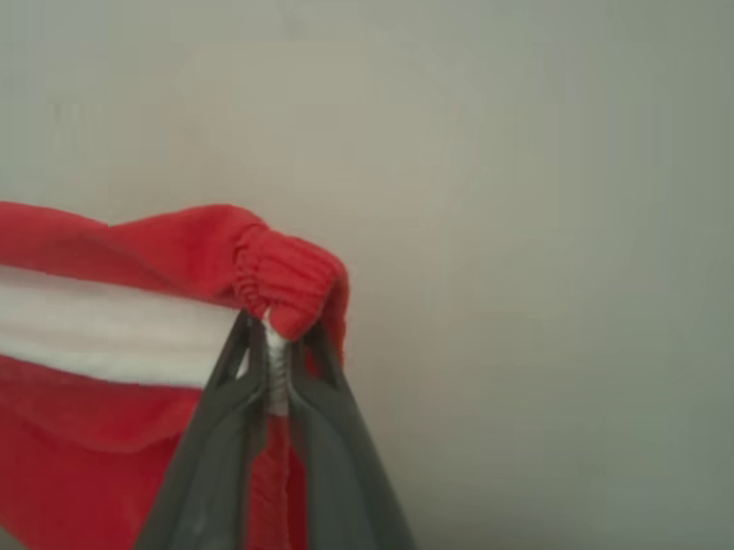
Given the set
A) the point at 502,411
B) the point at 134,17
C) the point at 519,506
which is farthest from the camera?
the point at 519,506

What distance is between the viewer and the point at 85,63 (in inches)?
9.27

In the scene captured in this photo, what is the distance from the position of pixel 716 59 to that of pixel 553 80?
0.231ft

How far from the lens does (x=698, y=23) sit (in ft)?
0.764

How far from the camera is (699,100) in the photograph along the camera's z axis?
0.248m

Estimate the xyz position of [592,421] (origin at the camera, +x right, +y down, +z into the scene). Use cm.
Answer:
(15.0, 9.8, 34.4)

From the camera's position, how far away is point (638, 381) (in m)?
0.324

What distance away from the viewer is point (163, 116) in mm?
248

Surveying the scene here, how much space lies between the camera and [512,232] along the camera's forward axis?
0.944 ft

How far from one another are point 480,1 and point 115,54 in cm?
18.7

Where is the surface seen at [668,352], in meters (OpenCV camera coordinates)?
(0.179, 0.046, 0.311)

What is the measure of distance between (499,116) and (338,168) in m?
0.087

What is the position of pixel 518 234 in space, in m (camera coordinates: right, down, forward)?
(0.086, -0.023, 0.288)

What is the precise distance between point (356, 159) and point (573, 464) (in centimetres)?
26.9

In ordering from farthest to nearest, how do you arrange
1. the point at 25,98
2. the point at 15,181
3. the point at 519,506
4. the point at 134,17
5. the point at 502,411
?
1. the point at 519,506
2. the point at 502,411
3. the point at 15,181
4. the point at 25,98
5. the point at 134,17

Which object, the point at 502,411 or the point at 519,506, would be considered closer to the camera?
the point at 502,411

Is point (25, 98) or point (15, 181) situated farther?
point (15, 181)

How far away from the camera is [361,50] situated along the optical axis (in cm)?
23.2

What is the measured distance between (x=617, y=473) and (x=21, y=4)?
47.6cm

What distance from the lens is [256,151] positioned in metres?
0.256

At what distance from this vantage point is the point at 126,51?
0.231 metres

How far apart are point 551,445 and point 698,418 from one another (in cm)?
9.0

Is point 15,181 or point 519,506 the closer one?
point 15,181
